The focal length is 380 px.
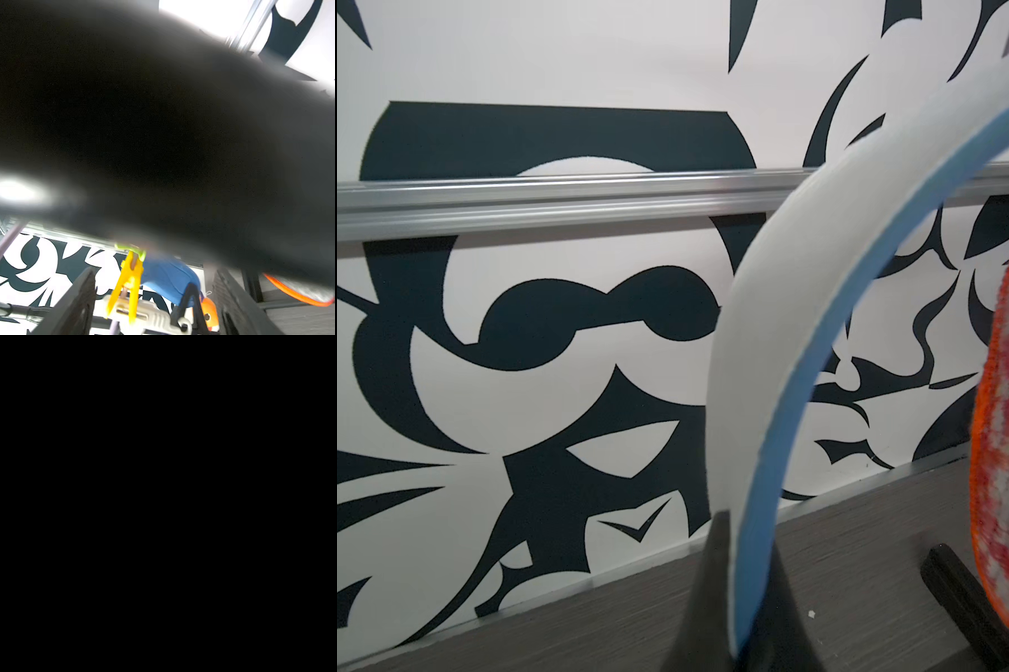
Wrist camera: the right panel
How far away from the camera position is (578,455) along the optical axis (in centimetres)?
41.9

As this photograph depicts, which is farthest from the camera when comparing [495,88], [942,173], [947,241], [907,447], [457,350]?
[907,447]

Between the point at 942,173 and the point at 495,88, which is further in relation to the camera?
the point at 495,88

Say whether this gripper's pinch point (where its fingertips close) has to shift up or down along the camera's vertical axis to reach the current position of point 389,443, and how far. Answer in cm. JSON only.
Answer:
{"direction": "down", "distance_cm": 3.8}

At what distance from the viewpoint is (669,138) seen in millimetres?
305

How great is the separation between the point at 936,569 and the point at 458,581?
0.52 meters

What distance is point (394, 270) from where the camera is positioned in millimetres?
312

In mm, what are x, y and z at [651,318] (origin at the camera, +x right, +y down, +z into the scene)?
(-18, -18, 374)

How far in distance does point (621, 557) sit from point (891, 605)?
0.32m

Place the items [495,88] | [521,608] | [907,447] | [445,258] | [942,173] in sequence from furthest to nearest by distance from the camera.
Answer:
[907,447]
[521,608]
[445,258]
[495,88]
[942,173]

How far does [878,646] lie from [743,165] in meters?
0.46

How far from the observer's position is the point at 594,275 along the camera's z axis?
1.134ft

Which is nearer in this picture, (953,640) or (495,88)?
(495,88)

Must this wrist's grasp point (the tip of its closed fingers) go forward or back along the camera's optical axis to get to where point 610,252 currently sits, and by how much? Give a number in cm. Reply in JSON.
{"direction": "forward", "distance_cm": 24.5}

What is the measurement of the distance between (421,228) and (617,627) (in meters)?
0.39

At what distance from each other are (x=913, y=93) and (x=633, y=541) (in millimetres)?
557

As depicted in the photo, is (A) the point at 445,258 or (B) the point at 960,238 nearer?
(A) the point at 445,258

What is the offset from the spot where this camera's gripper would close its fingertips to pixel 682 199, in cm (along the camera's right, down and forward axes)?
(-0.6, -15.2, 20.8)

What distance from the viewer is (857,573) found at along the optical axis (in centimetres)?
42.3

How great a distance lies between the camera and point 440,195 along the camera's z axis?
0.27m

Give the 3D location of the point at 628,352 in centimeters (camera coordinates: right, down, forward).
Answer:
(-4.0, 1.5, 38.5)

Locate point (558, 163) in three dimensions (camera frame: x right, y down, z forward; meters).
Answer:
(-0.084, -0.124, 0.298)

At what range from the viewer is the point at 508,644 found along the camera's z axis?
419 millimetres

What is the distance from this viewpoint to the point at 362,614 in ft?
1.41

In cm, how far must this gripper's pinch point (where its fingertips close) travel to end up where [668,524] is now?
42.9

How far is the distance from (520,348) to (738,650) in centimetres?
33.3

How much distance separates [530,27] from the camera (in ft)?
0.86
